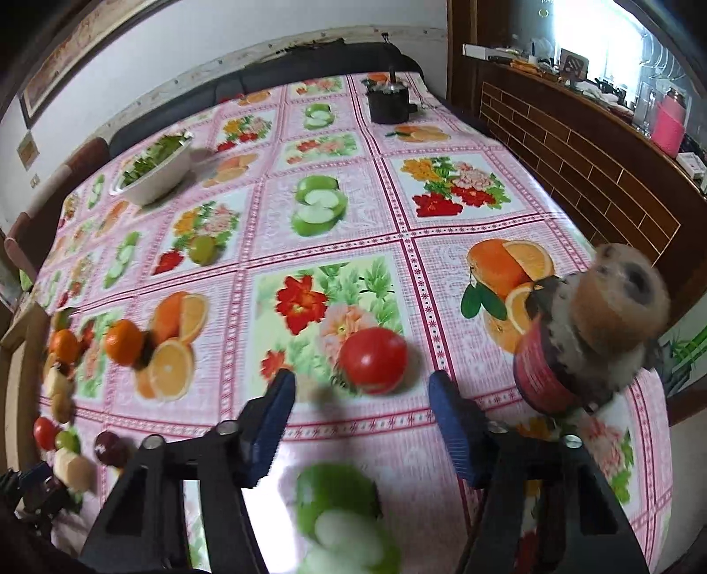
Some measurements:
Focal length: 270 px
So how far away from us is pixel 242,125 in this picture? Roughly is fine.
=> 14 inches or so.
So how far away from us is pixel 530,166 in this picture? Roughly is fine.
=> 28 inches or so.
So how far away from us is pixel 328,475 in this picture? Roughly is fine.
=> 4 inches or so.
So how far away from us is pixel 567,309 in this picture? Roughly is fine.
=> 3 inches or so.
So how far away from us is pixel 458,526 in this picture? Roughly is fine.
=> 4 inches or so.
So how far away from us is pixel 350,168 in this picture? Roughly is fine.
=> 10 inches or so.
